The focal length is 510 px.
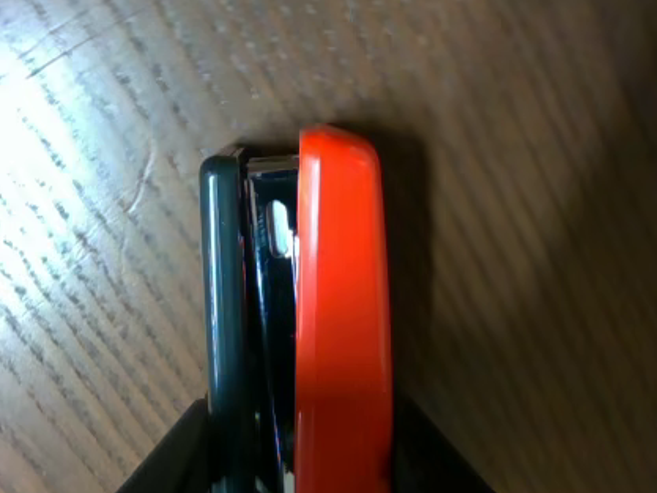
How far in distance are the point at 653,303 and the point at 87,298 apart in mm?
99

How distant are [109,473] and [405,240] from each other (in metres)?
0.074

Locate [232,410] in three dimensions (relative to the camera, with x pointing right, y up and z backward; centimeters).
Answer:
(-1.4, -2.4, -7.3)

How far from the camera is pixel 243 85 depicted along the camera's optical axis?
78mm

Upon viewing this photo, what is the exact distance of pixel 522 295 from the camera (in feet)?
0.299

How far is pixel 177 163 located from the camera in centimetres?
8.1

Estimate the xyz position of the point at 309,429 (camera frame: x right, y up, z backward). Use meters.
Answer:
(-0.003, -0.025, -0.070)

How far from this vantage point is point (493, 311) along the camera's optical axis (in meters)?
0.092

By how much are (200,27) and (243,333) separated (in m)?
0.045

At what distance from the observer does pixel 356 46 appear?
0.077m

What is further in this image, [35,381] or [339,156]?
[35,381]

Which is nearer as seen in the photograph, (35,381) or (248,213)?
(248,213)

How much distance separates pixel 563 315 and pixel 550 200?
0.070 feet

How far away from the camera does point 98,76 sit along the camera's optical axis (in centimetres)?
7.6

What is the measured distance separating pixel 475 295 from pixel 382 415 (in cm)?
3.0

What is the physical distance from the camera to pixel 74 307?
0.087 metres

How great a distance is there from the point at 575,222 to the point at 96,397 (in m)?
0.091

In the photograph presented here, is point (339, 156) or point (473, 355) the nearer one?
point (339, 156)

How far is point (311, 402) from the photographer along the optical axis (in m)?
0.070

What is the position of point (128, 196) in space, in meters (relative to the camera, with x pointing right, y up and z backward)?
(-0.033, 0.008, -0.082)

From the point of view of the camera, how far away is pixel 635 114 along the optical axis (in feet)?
0.271
